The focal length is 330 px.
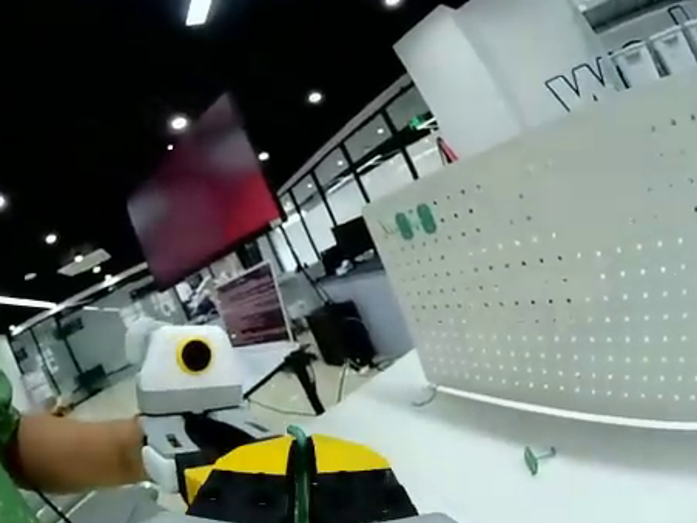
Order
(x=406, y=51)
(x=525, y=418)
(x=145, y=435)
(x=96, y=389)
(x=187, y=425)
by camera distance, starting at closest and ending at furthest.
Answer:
(x=145, y=435) < (x=187, y=425) < (x=525, y=418) < (x=406, y=51) < (x=96, y=389)

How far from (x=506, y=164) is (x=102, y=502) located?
5.254 ft

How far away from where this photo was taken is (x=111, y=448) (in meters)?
0.206

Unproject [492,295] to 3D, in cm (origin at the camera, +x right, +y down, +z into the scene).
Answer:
(19.8, 4.3, 41.4)

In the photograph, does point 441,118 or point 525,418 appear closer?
point 525,418

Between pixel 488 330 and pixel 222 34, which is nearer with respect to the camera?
pixel 488 330

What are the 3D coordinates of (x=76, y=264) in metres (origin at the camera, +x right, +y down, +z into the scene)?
(-4.285, -0.035, 3.855)

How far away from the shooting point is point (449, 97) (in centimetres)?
246.3

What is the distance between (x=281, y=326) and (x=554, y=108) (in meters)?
2.582

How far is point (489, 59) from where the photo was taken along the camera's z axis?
215.9 cm

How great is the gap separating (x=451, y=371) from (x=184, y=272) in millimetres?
769

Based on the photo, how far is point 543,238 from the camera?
1.066ft

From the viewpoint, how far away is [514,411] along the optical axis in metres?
0.423

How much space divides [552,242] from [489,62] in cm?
263.3

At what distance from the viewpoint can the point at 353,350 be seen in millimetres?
2704

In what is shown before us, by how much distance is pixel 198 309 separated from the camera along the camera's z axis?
4431 millimetres

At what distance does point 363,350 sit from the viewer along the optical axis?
2.728m

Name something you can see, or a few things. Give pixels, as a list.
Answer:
- white pegboard panel (605, 256)
